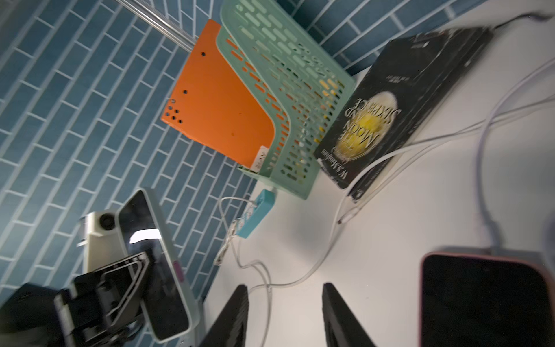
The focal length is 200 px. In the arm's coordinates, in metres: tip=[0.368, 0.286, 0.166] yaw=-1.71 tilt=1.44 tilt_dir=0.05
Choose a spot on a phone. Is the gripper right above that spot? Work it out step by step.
Phone: pixel (486, 298)
Going straight down, the gripper lands at: (434, 343)
Offset right in the picture ≈ 0.046 m
Offset up in the picture ≈ 0.016 m
Picture right, in the arm's axes = (cos(yaw), sin(yaw)) = (cos(-1.71), sin(-1.71)) = (-0.139, -0.990)
Picture up, in the arm's axes = (-sin(yaw), cos(yaw)) = (0.990, -0.139)
Move = offset right × picture right + offset up × picture up = 0.046 × (-0.139, -0.990) + 0.016 × (0.990, -0.139) = (0.009, -0.048) m
Goal = tip + move = (0.368, 0.286) + (0.009, -0.048) = (0.377, 0.238) m
Length of the move = √(0.009² + (-0.048)²) = 0.049 m
Lined up (within 0.02 m)? 0.049 ≥ 0.02, so no
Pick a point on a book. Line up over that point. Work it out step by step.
Book: pixel (419, 66)
Going straight down, the gripper lands at: (434, 343)
Offset right in the picture ≈ 0.137 m, after correcting for the viewing angle (in raw pixels, the point is left of the landing spot)
Offset up in the picture ≈ 0.235 m
Picture right, in the arm's axes = (cos(yaw), sin(yaw)) = (cos(-1.71), sin(-1.71)) = (-0.139, -0.990)
Picture up, in the arm's axes = (-sin(yaw), cos(yaw)) = (0.990, -0.139)
Move = offset right × picture right + offset up × picture up = 0.137 × (-0.139, -0.990) + 0.235 × (0.990, -0.139) = (0.214, -0.168) m
Goal = tip + move = (0.368, 0.286) + (0.214, -0.168) = (0.582, 0.118) m
Length of the move = √(0.214² + (-0.168)²) = 0.272 m
Lined up to begin with (within 0.02 m)? 0.272 ≥ 0.02, so no
